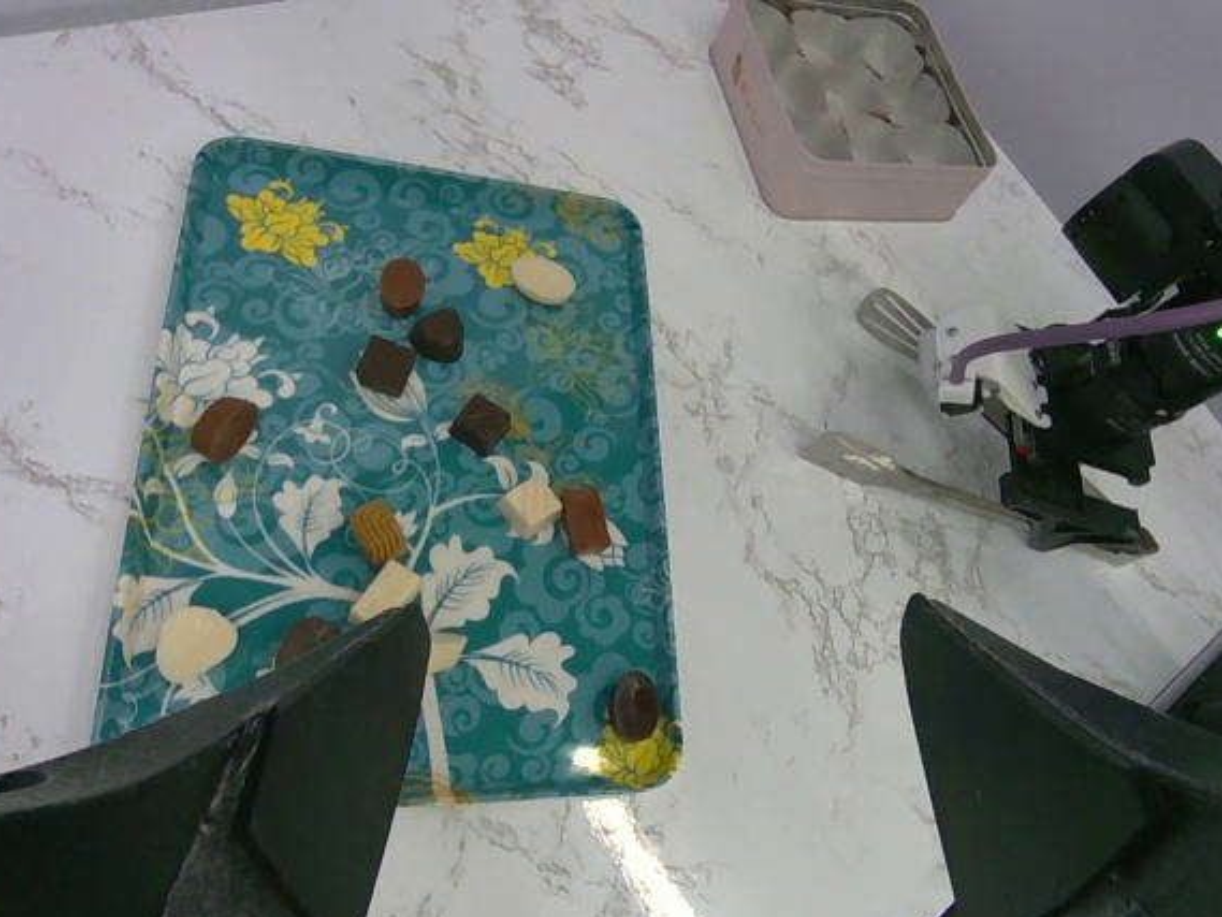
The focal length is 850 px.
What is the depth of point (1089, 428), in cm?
48.2
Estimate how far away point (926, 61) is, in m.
0.700
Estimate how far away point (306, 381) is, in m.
0.454
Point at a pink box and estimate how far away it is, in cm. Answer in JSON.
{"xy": [802, 187], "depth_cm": 59.9}
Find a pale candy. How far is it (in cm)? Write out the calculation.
Pixel: (196, 638)
Edges: (175, 613), (210, 669)
Span in the image = √((210 − 175)² + (669 − 613)²) = 66 px
Physical span ≈ 3.0 cm
Distance from the camera = focal length × physical span ÷ span in the image = 850 × 3.0 ÷ 66 = 38.6 cm
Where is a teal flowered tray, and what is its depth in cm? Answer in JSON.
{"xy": [293, 230], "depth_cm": 48.7}
